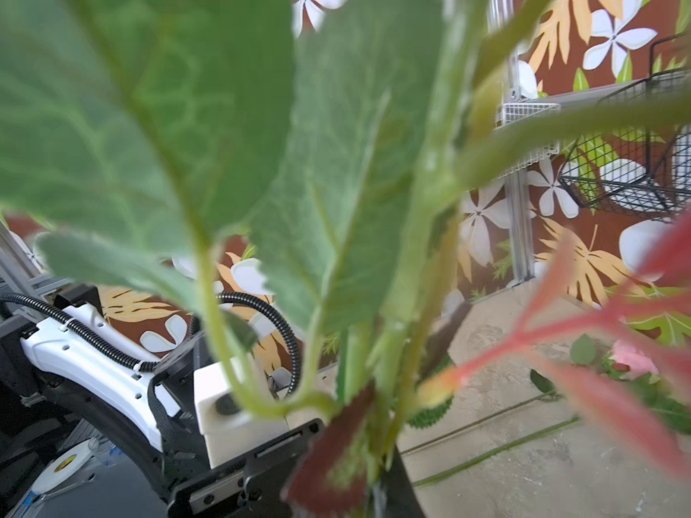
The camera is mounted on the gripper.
The picture puts the spot at pixel <644, 405> at a depth of 390 mm.
Between the spot at pixel <35, 321> and the spot at pixel <425, 502>, the one that lies farther from the camera is the spot at pixel <425, 502>.
In camera coordinates, the spot at pixel <601, 63> has a depth of 444 mm.
From where the picture was taken, the spot at pixel <75, 325> is about 313 mm away.
The camera sees the spot at pixel <689, 481> at a depth of 331 mm.
The distance between the lens and the spot at pixel <99, 459> is 702 mm.
